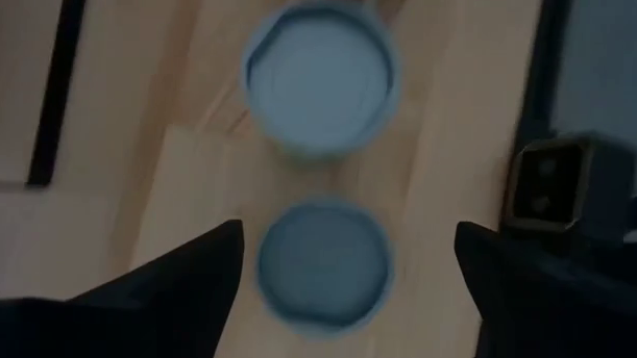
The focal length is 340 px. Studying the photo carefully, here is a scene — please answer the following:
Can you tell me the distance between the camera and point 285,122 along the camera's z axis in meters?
0.138

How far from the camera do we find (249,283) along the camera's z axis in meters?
0.185

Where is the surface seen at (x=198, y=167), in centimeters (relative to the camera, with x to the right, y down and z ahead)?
(-6.6, -0.7, 18.7)

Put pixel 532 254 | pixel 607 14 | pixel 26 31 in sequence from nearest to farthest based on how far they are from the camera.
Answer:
1. pixel 532 254
2. pixel 26 31
3. pixel 607 14

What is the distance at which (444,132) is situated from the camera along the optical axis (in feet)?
0.652

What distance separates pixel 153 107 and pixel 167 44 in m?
0.037

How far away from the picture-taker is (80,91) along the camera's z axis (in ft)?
0.607

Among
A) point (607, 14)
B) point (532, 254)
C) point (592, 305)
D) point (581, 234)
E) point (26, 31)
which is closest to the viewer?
point (592, 305)

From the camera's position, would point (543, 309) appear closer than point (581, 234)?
Yes

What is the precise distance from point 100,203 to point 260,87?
115mm

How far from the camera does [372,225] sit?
163 millimetres

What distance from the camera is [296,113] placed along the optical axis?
14.0 cm

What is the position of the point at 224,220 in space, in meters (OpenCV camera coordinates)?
(-0.051, 0.023, 0.186)

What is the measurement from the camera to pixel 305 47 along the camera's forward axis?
142mm

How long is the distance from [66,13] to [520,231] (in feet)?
0.902

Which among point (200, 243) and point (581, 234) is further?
point (581, 234)

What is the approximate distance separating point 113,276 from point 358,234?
0.132 metres

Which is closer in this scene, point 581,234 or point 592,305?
point 592,305

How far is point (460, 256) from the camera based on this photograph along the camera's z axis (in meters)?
0.104

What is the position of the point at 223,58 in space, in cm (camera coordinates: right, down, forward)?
(-5.4, -6.8, 19.2)

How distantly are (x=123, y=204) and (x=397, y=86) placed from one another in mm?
154

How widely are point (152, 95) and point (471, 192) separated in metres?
0.191

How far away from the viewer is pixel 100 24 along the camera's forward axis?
0.189 metres
